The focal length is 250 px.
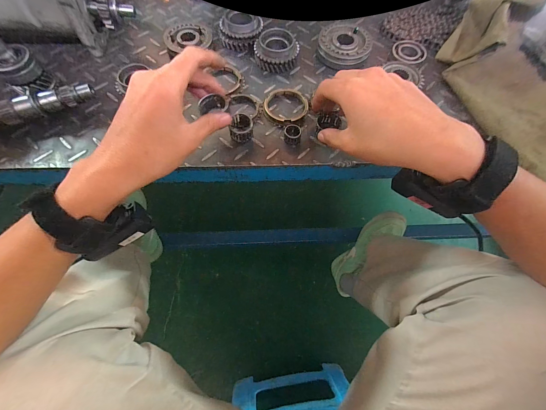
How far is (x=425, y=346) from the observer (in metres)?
0.289

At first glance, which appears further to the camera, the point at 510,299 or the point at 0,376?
the point at 510,299

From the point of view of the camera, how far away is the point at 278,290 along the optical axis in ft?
3.063

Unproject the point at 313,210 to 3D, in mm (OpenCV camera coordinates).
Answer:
(159, 23, 969)

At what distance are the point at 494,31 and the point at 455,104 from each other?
9.1 cm

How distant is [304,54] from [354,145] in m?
0.233

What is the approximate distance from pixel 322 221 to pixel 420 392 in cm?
69.0

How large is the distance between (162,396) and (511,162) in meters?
0.397

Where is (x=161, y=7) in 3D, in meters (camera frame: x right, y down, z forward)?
(-0.187, -0.331, 0.414)

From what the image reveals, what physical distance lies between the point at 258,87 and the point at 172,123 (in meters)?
0.187

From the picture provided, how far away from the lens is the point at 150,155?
0.214 meters

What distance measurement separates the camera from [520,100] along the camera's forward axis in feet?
1.113

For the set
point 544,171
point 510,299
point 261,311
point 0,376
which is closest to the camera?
point 0,376

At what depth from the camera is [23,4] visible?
296mm

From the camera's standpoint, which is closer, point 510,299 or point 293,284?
point 510,299

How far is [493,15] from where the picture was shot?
34.2 cm

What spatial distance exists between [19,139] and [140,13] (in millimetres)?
270

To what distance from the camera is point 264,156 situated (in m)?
0.315

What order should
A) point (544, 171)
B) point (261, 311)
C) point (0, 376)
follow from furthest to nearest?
point (261, 311), point (544, 171), point (0, 376)

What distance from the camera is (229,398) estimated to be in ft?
2.499

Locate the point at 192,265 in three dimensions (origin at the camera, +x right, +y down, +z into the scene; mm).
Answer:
(-299, 222, 912)

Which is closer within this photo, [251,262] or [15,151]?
[15,151]

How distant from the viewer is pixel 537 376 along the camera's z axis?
8.40 inches
